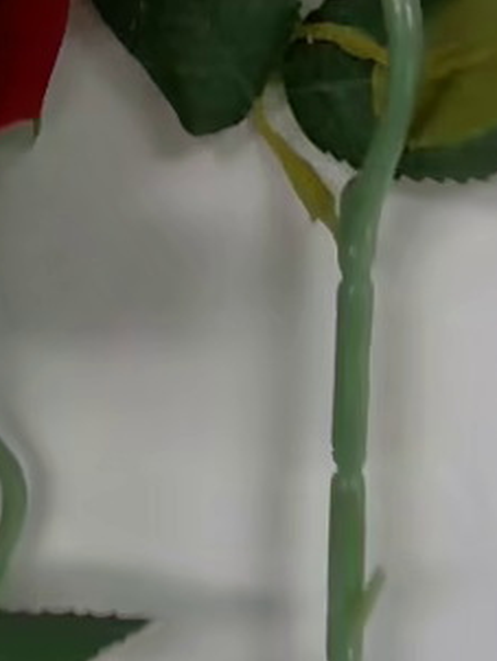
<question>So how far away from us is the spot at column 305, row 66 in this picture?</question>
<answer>130 millimetres</answer>
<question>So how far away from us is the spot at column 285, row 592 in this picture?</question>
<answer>156 millimetres</answer>
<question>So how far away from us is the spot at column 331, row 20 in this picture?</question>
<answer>128 millimetres</answer>
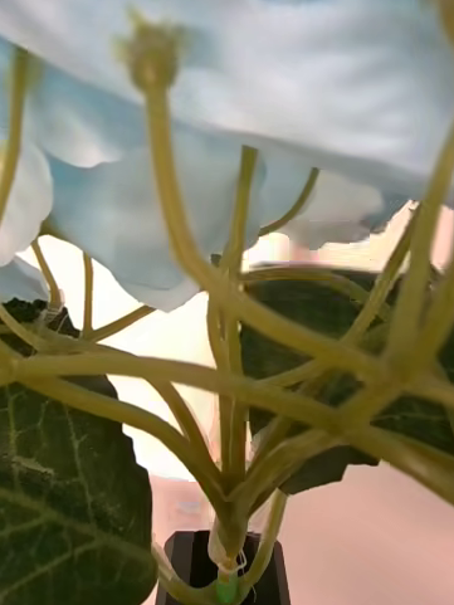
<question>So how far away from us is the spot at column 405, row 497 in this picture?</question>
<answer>262 millimetres</answer>
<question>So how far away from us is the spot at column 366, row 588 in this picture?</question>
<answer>272 millimetres</answer>
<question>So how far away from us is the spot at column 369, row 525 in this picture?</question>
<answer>268 millimetres</answer>
